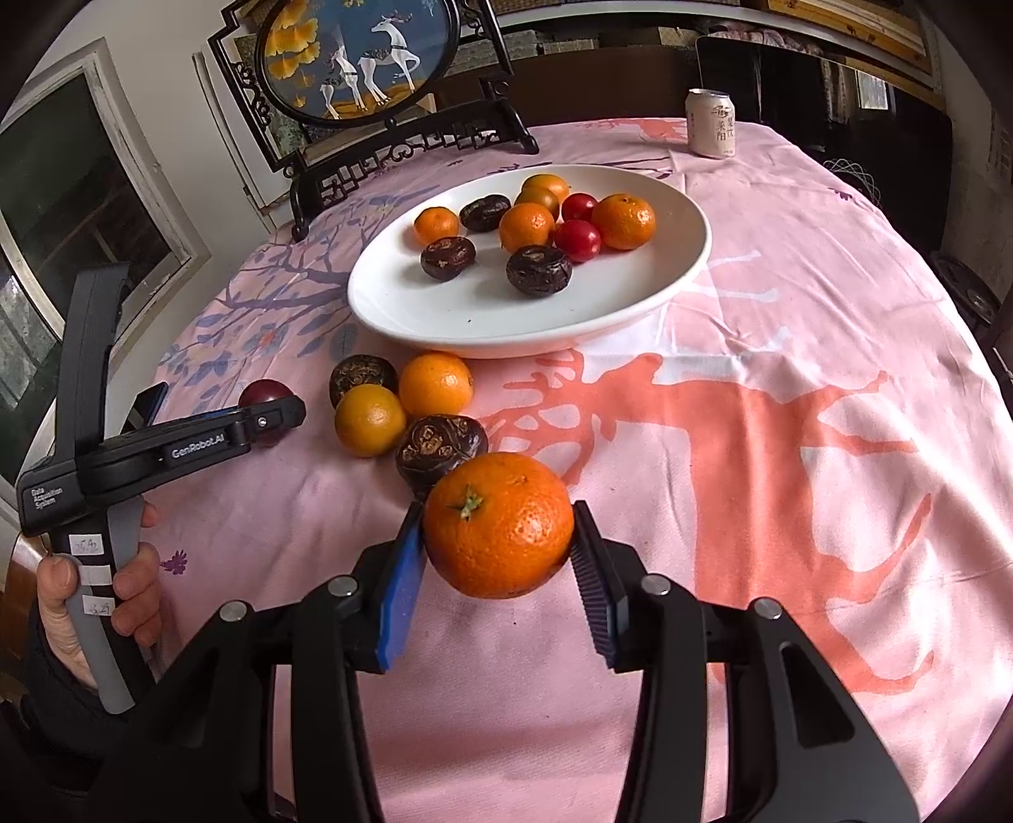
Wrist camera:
**Ignore everything else; how wide is the orange mandarin?**
42 millimeters.

**Which is the more distant of the plum and the orange mandarin?**
The plum.

**Tell me the distance from the viewpoint to the white oval plate.**
246 millimeters.

